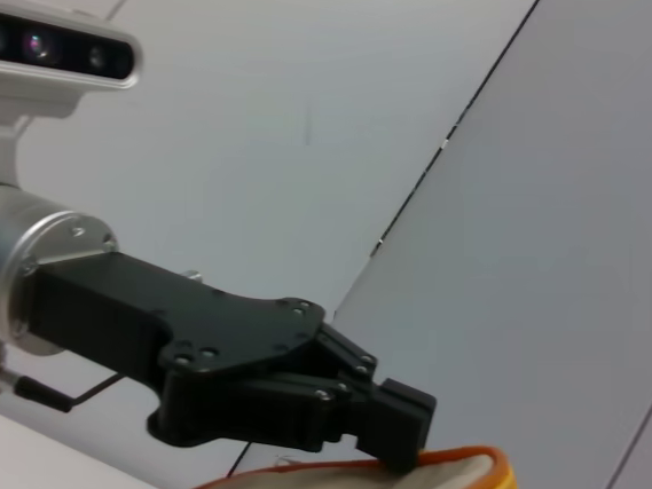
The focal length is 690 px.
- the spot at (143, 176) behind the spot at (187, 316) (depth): 51.1 cm
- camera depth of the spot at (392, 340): 76.3 cm
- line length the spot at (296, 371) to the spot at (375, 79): 64.1 cm
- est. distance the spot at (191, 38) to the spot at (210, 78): 4.4 cm
